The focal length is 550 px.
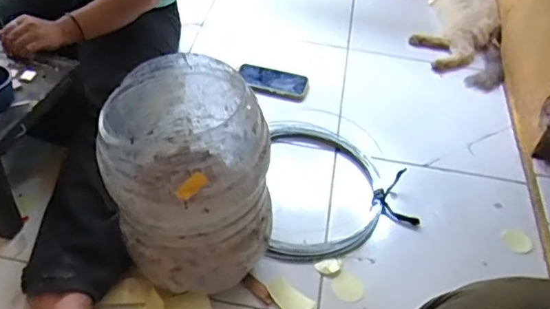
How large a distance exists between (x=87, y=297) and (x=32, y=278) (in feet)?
0.294

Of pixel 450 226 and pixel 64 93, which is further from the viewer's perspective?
pixel 450 226

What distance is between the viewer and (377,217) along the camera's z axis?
1036 mm

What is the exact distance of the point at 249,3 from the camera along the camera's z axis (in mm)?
1450

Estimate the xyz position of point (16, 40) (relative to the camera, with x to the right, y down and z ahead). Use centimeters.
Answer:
(-44.3, -19.5, 91.7)

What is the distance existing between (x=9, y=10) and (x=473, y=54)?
1097 millimetres

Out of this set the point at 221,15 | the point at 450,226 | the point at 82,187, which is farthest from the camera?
the point at 221,15

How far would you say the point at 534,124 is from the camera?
44.28 inches

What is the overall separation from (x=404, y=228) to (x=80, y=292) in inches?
22.64

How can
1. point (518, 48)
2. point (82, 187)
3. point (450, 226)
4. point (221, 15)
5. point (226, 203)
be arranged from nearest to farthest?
point (226, 203)
point (82, 187)
point (450, 226)
point (518, 48)
point (221, 15)

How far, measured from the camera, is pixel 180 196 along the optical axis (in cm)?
69.1

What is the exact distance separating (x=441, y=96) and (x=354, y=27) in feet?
0.974

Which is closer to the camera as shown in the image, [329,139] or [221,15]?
[329,139]

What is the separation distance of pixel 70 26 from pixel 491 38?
39.40 inches

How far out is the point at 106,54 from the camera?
117.1 centimetres

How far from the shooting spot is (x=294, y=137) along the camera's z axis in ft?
3.861

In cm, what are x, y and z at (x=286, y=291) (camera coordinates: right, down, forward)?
(1.9, 22.5, 90.7)

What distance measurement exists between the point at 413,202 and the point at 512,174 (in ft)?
0.790

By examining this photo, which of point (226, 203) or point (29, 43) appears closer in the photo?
point (226, 203)

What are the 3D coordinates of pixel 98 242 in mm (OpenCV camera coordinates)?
(-277, 138, 854)

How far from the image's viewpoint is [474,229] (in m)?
1.040

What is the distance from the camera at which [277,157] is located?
1.788m

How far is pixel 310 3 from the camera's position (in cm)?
149.1
